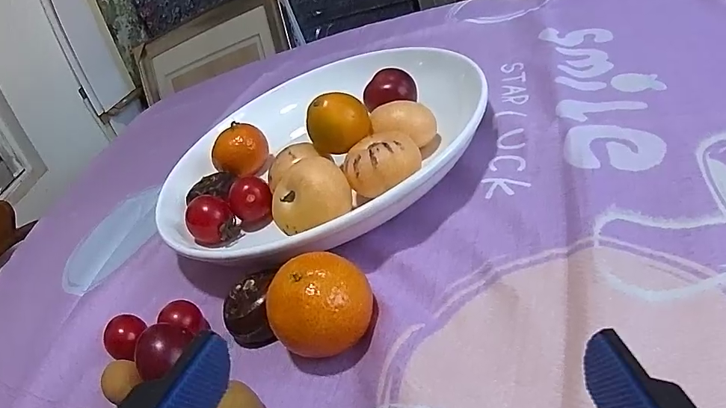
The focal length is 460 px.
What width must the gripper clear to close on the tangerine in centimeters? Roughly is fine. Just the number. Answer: 5
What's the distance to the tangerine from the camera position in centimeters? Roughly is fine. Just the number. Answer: 18
